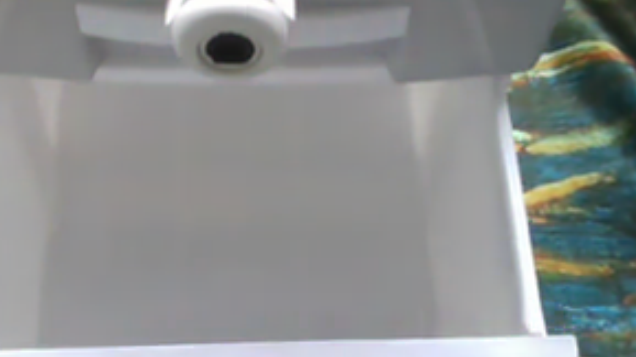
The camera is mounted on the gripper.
depth from camera for pixel (106, 283)
(in cm) Round it. Number only.
35
Work out how far pixel (14, 329) is from the camera's viewpoint. (in cm) Round it. Number only.
30
Pixel (16, 144) is how far from pixel (27, 265)? (in cm) Round it. Number only.
4
From the camera, how far is pixel (45, 219)? (in cm) Round it. Number only.
36
How much distance separates the camera from pixel (16, 144)? (in cm) Round it. Number only.
32
Looking at this photo, would you say pixel (51, 45) is nearer to the camera than pixel (36, 344)?
Yep
